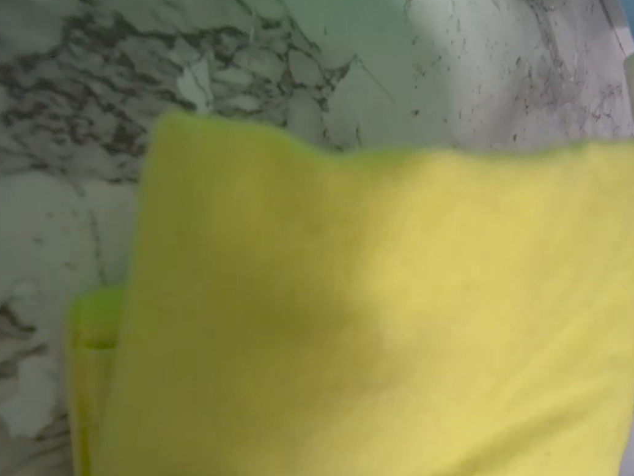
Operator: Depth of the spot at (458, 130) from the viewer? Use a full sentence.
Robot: By my estimate, the spot at (458, 130) is 18.5 centimeters from the camera.
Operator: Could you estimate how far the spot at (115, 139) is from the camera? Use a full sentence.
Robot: The camera sees the spot at (115, 139) at a depth of 8.6 centimeters.
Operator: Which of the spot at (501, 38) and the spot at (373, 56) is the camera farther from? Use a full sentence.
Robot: Between the spot at (501, 38) and the spot at (373, 56), the object deeper in the scene is the spot at (501, 38).
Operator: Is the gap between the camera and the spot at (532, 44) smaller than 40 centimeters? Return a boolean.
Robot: true
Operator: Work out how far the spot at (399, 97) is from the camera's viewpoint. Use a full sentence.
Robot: The spot at (399, 97) lies at roughly 15.3 centimeters from the camera.
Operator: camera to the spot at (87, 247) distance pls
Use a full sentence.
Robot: From where the picture was taken, the spot at (87, 247) is about 8.1 centimeters away.
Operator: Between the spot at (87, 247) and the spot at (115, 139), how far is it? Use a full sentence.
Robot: The estimated distance from the spot at (87, 247) to the spot at (115, 139) is 2.0 centimeters.
